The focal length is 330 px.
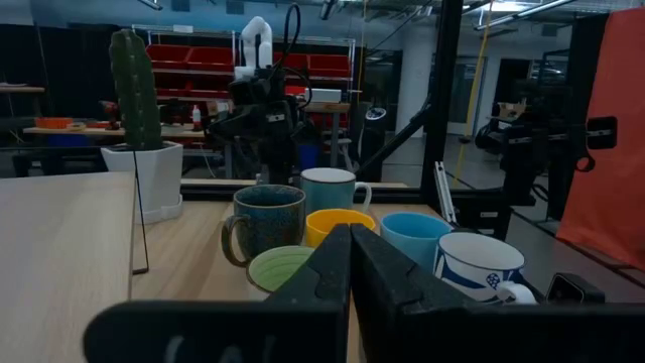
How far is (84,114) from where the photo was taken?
363.8 centimetres

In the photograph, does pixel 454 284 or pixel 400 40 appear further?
pixel 400 40

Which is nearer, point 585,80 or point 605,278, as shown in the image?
point 605,278

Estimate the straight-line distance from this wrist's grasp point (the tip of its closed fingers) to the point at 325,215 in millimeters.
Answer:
339

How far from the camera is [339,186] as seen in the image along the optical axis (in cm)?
53.8

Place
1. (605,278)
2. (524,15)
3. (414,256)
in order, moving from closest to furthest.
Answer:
(414,256) < (605,278) < (524,15)

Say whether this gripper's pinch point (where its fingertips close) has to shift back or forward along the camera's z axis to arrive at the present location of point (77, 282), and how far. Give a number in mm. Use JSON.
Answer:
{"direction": "forward", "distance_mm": 68}

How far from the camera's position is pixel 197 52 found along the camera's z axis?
3992mm

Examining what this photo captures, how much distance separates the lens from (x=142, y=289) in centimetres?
41.5

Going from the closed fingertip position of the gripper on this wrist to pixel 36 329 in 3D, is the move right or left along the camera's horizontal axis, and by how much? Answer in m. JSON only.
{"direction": "left", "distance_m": 0.137}

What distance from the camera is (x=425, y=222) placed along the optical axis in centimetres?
44.9

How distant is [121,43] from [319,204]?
1.488 feet

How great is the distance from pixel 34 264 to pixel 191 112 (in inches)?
138.62

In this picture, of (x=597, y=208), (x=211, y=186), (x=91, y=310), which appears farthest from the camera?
(x=597, y=208)

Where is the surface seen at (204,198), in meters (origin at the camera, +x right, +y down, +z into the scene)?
(-0.283, 0.031, 0.764)

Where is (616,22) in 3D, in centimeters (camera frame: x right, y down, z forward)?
(219.9, -122.4, 244.3)

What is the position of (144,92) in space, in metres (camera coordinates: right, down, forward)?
(-0.336, -0.173, 0.604)

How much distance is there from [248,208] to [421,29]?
483.0cm

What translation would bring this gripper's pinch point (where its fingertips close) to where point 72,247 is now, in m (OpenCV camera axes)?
(-0.179, 0.023, 0.107)

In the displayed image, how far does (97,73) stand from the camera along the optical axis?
3751mm

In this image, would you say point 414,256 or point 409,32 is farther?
point 409,32

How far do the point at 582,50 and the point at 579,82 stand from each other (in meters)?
0.285

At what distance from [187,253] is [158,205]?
166mm

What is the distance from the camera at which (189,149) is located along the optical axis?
367.4 cm

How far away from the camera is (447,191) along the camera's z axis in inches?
29.58

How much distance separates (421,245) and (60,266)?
33.1cm

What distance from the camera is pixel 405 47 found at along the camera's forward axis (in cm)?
450.1
